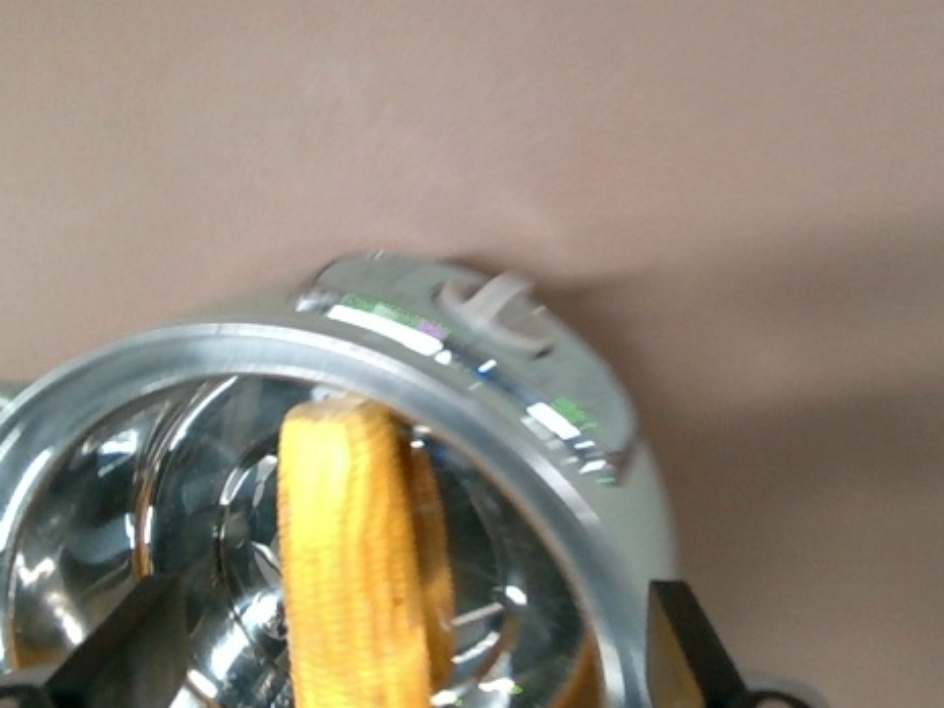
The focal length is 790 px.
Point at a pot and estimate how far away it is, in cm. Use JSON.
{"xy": [491, 381], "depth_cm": 22.8}
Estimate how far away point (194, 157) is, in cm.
35.7
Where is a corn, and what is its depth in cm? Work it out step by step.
Pixel: (359, 597)
Opposite edges: (286, 604), (422, 592)
Size in pixels = √((422 - 286)² + (604 - 592)²) = 137 px
Physical size ≈ 4.9 cm
Depth = focal length · physical size / size in pixels = 790 · 4.9 / 137 = 28.3 cm
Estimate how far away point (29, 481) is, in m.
0.257
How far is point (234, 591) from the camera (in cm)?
33.4
